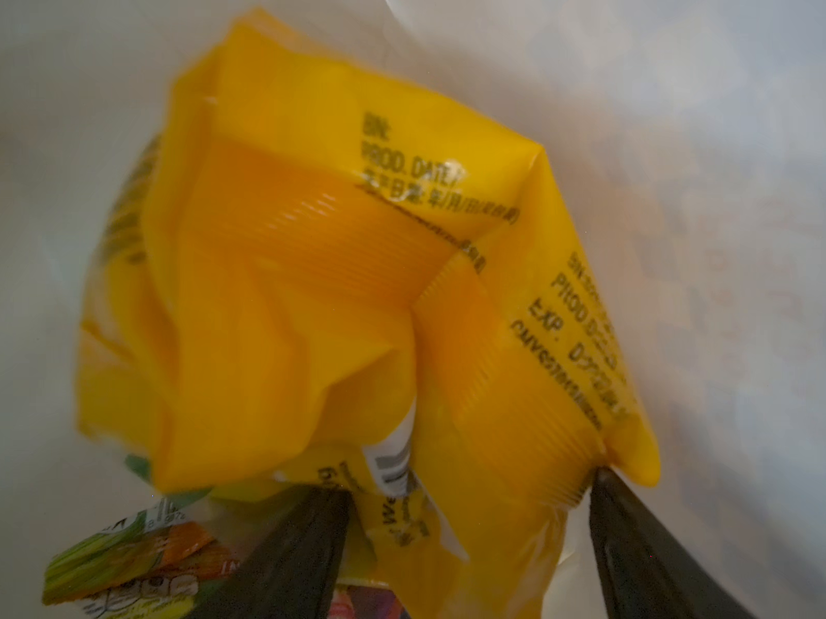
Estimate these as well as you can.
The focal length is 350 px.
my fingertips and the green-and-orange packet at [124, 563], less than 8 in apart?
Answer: Yep.
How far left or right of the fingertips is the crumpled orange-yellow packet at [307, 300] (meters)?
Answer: Left by 0.027 m.
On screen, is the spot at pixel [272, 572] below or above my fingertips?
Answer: Below.
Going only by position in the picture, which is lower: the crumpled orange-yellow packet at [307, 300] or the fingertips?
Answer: The fingertips.
